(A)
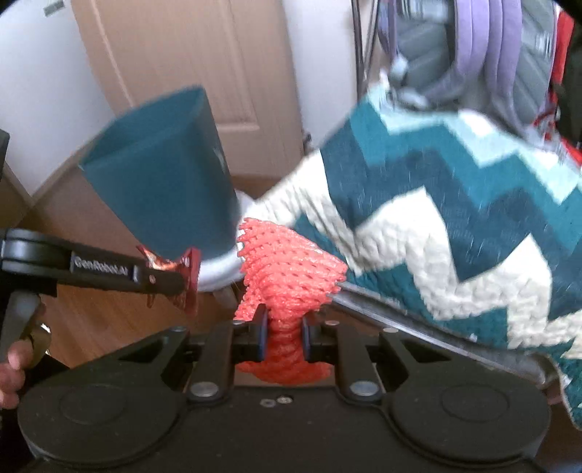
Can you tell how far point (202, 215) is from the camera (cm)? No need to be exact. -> 44 centimeters
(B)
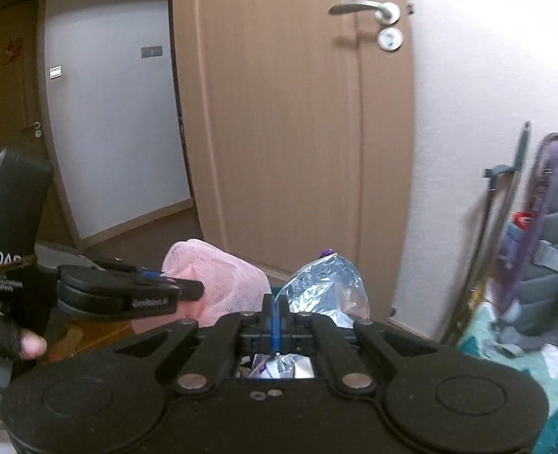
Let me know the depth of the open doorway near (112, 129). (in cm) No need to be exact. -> 158 centimeters
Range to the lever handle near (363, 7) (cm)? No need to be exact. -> 42 centimeters
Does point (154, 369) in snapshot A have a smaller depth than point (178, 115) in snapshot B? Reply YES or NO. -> YES
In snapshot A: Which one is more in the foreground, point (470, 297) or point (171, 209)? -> Point (470, 297)
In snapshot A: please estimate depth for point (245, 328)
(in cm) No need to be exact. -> 10 centimeters
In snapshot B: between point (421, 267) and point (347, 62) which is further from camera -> Point (421, 267)
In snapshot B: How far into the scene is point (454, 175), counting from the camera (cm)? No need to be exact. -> 57 centimeters
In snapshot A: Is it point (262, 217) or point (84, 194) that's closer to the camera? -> Point (262, 217)
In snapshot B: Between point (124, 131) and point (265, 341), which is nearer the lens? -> Point (265, 341)
